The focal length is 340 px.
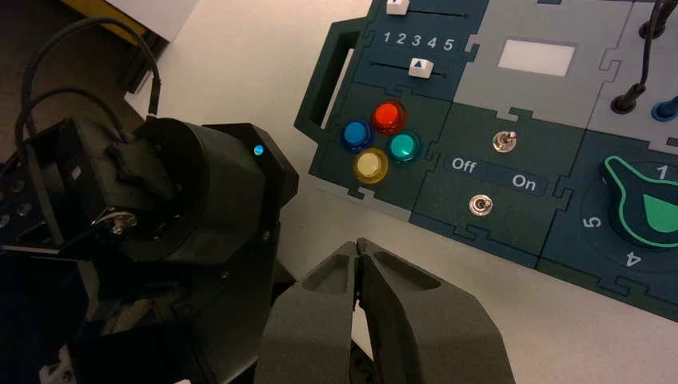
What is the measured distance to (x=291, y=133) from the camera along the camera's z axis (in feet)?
1.490

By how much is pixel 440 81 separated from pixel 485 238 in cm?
14.0

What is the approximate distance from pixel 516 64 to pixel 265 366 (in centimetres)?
29.5

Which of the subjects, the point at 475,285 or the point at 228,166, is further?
the point at 475,285

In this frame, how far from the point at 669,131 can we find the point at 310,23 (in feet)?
1.339

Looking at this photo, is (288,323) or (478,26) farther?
(478,26)

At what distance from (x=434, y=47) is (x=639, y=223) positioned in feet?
0.665

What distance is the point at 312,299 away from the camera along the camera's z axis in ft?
0.272

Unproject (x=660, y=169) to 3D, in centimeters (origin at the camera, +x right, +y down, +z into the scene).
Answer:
(21.7, -1.4, 22.7)

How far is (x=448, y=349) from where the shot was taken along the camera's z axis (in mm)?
70

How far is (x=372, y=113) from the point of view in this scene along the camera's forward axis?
0.315m

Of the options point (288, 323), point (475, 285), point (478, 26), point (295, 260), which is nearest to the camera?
point (288, 323)

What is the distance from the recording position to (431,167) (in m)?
0.289

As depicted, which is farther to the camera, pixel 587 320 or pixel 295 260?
pixel 295 260

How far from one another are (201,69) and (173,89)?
6.4cm

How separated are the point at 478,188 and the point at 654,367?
0.206 metres

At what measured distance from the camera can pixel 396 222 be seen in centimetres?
37.9

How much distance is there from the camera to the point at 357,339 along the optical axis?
0.358 m

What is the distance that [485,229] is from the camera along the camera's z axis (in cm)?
26.4

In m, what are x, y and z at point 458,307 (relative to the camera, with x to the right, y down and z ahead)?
(0.028, 0.027, 0.079)

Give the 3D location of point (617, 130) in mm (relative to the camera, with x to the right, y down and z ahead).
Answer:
(199, -43, 239)

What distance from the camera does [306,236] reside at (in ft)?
1.369

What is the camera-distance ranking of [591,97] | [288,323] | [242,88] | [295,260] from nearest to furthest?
[288,323]
[591,97]
[295,260]
[242,88]
